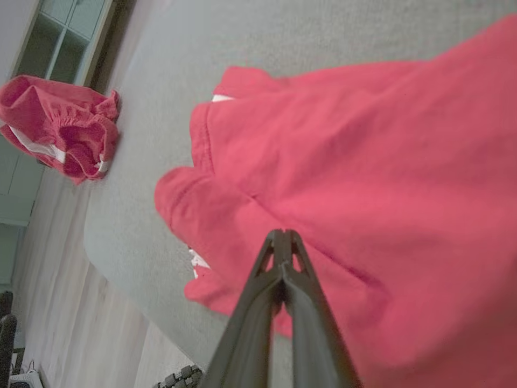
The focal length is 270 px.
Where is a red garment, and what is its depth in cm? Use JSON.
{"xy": [54, 117], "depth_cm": 39.0}
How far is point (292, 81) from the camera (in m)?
0.180
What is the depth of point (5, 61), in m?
1.708
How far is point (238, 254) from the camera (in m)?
0.156
